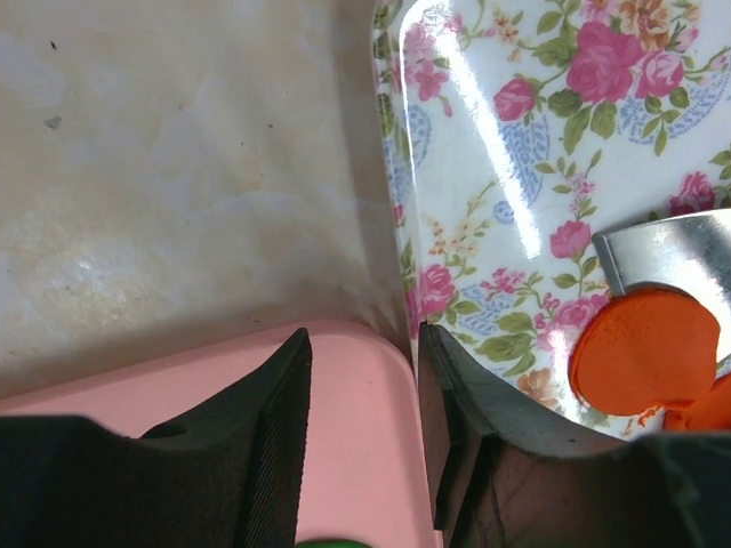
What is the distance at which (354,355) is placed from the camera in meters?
0.176

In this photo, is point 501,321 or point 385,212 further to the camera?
point 501,321

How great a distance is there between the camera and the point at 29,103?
5.08 inches

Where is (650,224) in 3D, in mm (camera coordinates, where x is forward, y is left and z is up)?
(177, -104, 18)

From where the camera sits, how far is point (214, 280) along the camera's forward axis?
157 millimetres

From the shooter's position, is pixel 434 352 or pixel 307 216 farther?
pixel 307 216

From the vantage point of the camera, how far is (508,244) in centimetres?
17.0

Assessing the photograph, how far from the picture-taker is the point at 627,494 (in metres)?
0.040

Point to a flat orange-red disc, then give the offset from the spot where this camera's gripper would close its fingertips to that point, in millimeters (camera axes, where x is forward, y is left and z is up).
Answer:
(642, 348), offset (45, -109, -11)

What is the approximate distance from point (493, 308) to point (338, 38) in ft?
0.340

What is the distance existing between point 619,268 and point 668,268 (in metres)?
0.022

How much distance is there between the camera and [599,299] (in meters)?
0.185

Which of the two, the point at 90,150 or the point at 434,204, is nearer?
the point at 90,150

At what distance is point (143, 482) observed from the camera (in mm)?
43

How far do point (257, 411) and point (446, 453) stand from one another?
0.145 ft

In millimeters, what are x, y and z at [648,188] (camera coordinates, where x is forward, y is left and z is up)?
(173, -100, 30)

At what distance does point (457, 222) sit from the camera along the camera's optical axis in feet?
0.536

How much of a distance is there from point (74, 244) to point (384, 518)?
0.161 meters
